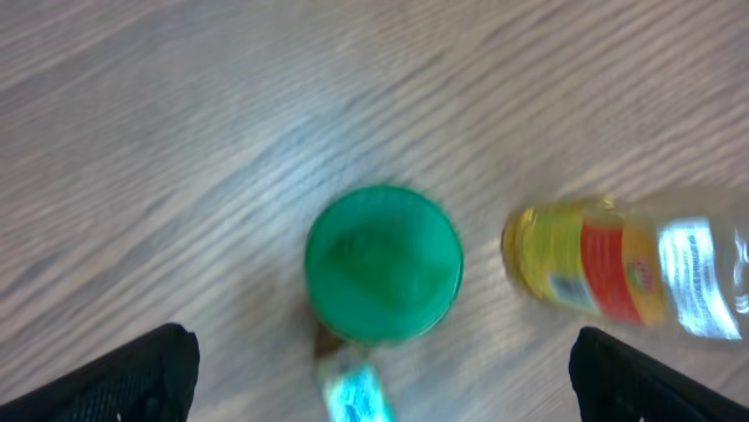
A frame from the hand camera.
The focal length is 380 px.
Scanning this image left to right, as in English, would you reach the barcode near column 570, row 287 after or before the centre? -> After
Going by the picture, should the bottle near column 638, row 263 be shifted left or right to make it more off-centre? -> Right
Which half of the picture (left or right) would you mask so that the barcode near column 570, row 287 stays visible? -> Left
